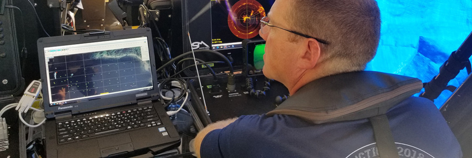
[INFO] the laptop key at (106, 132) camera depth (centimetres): 129
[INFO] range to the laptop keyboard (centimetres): 132
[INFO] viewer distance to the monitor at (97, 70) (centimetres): 138
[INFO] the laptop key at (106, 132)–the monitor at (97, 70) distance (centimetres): 20
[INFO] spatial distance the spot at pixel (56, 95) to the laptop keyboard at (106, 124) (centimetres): 17
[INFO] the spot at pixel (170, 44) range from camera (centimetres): 169
